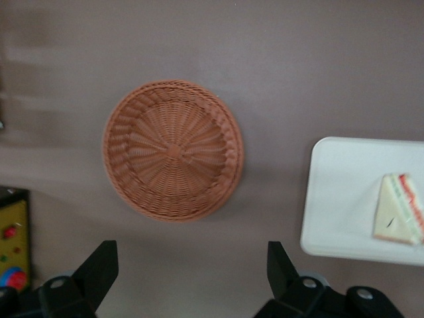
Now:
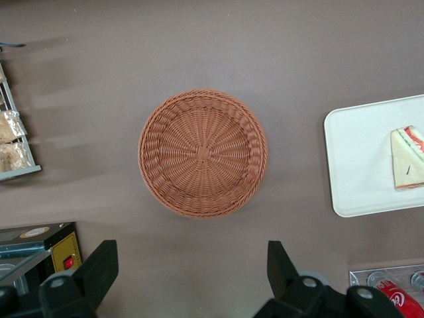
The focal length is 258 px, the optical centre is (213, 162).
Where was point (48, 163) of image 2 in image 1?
[11, 122]
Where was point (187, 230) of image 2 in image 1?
[143, 226]
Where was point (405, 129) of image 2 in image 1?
[400, 176]
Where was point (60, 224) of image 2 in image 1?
[11, 190]
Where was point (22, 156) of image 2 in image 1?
out of view
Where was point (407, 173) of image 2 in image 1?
[388, 225]
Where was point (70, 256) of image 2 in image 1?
[12, 225]
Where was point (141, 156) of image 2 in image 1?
[106, 138]
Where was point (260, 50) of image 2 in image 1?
[261, 51]
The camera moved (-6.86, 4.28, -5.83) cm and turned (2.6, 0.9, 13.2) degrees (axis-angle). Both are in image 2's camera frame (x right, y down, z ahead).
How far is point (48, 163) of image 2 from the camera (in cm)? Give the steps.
In image 1: (11, 122)
Lens distortion: small
Corrected for the turn = (11, 122) rotated by (-2.6, -0.9, -13.2) degrees = (2, 181)
Disparity in x = 2 - 48 = -46 px
Pixels from centre = 2 - 213 = -211 px
Depth = (focal length × move right - pixels from centre × move ahead) / disparity = (258 × (-6.86) - (-211) × (-5.83)) / (-46) = (-1769.88 - 1230.13) / (-46) = -3000.01 / (-46) = 65.2 cm
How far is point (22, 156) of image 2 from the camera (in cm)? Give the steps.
In image 1: out of view, so can't triangulate
Estimated depth ≈ 61.9 cm
